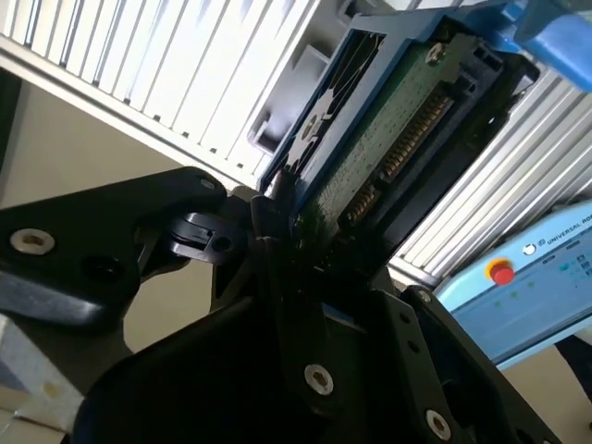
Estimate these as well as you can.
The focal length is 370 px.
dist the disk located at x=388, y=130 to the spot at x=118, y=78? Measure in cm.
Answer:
about 45.2 cm
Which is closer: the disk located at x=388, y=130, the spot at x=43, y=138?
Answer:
the disk located at x=388, y=130
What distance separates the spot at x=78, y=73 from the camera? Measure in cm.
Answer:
about 44.9 cm
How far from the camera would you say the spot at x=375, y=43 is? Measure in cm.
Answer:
about 14.0 cm
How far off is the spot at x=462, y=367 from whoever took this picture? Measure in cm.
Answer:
about 9.9 cm
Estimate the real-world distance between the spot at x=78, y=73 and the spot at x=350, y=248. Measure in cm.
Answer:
about 48.3 cm
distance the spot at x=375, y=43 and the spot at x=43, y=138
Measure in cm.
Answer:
about 151.8 cm
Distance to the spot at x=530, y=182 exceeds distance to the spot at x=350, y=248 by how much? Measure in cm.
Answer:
about 38.4 cm
